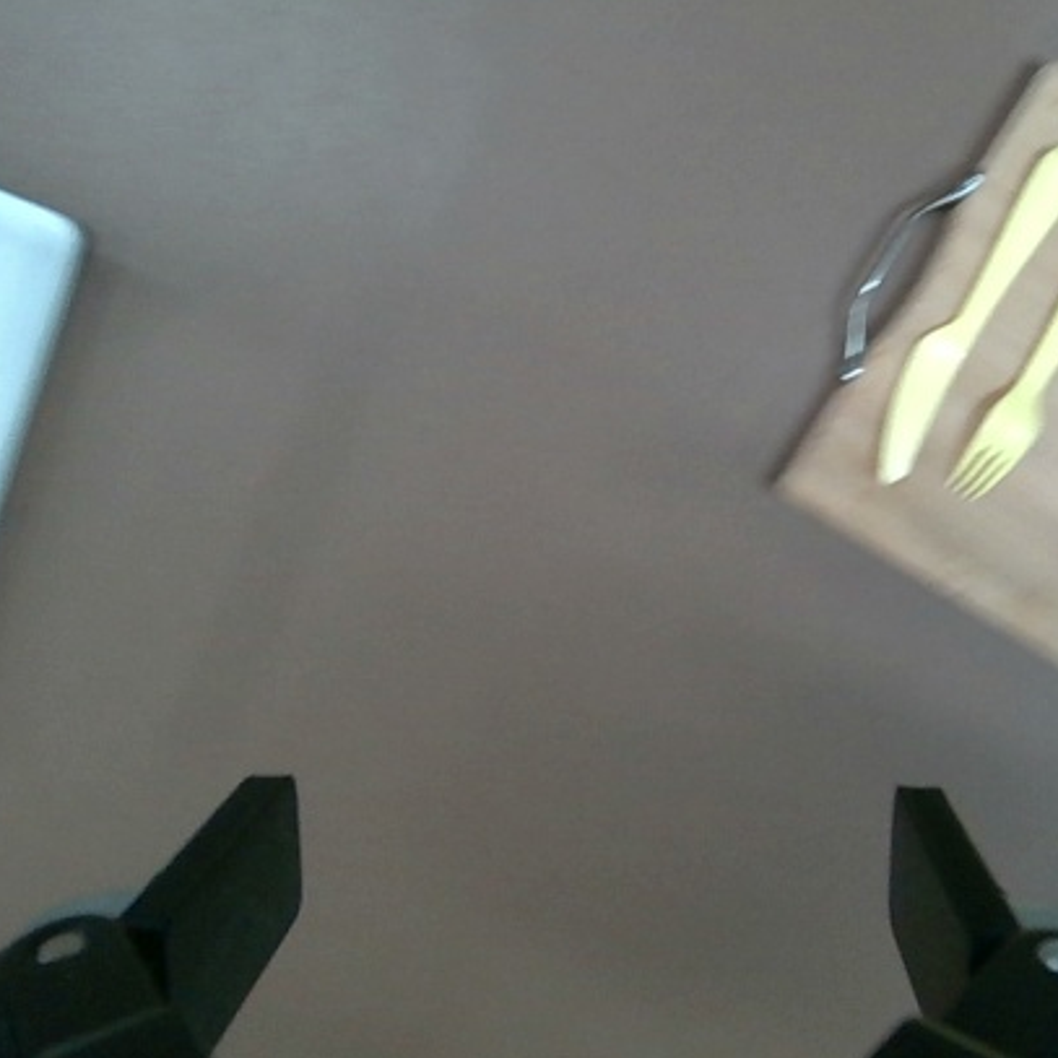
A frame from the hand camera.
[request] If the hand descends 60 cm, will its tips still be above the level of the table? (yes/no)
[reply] no
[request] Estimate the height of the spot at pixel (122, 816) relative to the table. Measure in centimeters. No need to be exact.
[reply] approximately 0 cm
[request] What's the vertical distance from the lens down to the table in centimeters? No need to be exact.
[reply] approximately 48 cm
